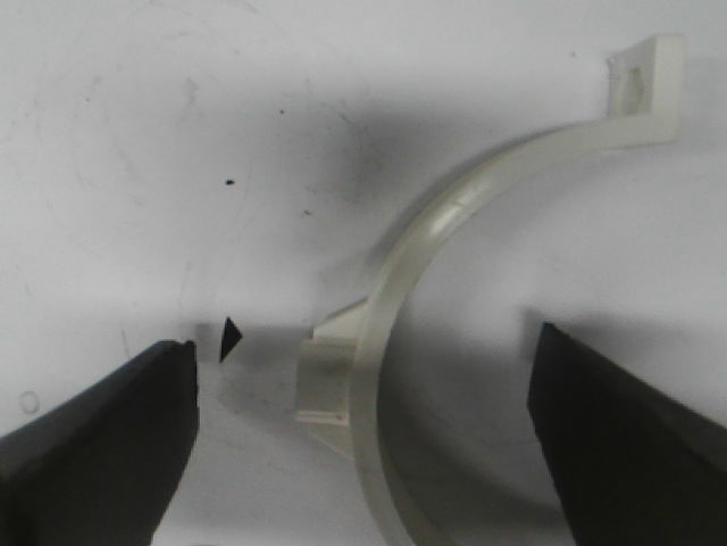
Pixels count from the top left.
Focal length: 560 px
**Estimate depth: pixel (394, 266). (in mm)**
Approximately 128 mm.

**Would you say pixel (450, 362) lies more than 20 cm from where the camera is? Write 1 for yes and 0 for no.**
0

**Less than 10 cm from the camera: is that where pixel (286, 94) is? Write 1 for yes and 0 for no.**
0

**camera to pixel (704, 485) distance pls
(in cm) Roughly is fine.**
It's 7 cm away.

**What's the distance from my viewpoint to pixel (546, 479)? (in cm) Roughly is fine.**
Close to 14 cm.

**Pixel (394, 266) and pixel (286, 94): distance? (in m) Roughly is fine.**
0.05 m or so.

